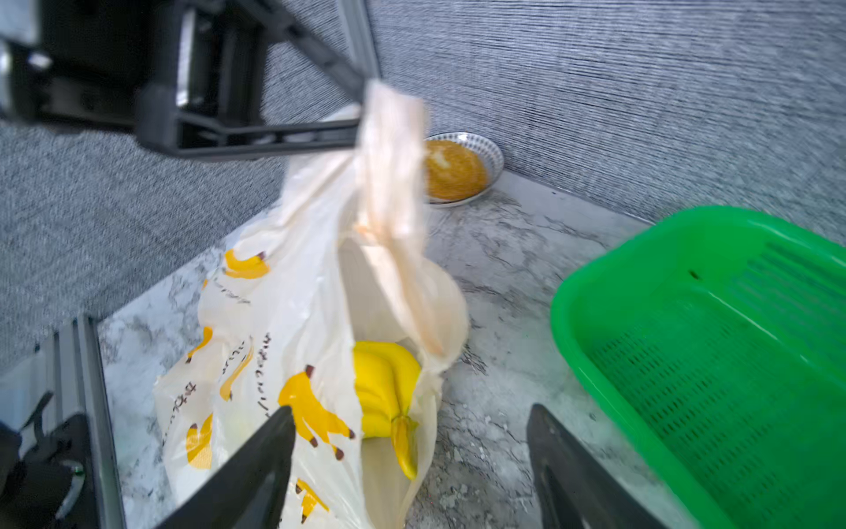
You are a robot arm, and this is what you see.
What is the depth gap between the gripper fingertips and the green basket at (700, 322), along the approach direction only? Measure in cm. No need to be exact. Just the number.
22
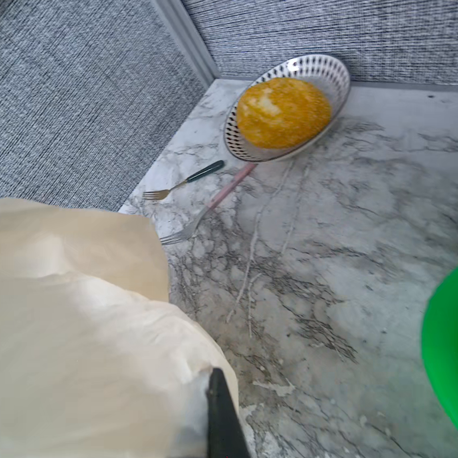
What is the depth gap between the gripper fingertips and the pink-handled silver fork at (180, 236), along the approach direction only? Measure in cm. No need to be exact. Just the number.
38
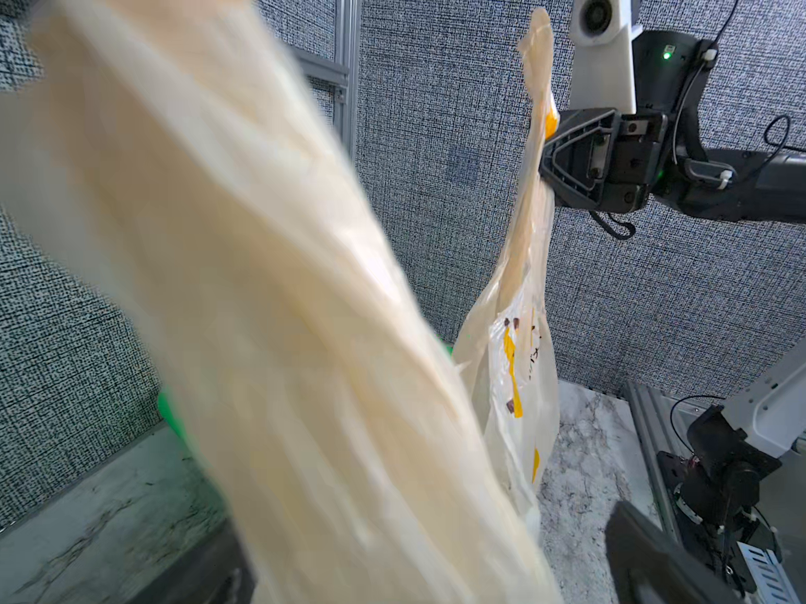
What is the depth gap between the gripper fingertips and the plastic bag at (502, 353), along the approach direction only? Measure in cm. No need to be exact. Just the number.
12
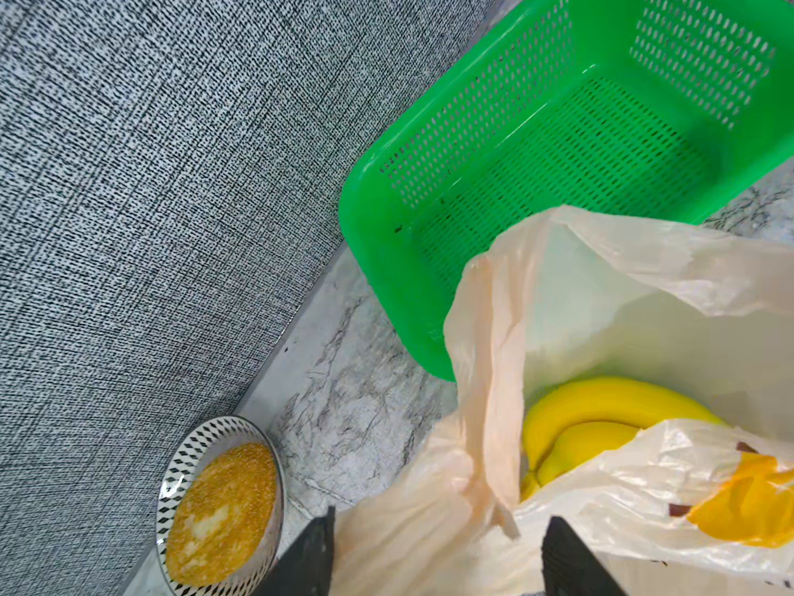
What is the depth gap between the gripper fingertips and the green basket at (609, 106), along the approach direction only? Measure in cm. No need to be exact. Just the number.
39
